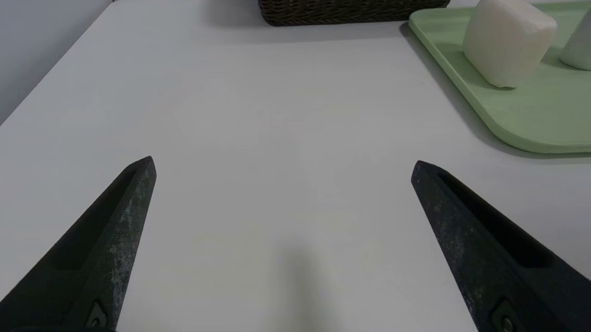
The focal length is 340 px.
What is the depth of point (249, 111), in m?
0.30
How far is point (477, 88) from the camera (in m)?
0.30
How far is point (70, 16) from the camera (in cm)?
45.5
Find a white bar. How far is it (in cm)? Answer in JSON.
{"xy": [508, 38], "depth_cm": 28.2}
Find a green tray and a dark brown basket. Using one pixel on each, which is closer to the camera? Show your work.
Green tray: pixel (523, 129), depth ≈ 26.2 cm
Dark brown basket: pixel (352, 4), depth ≈ 40.5 cm
Compare the depths: 26.2 < 40.5
Closer to the camera: green tray
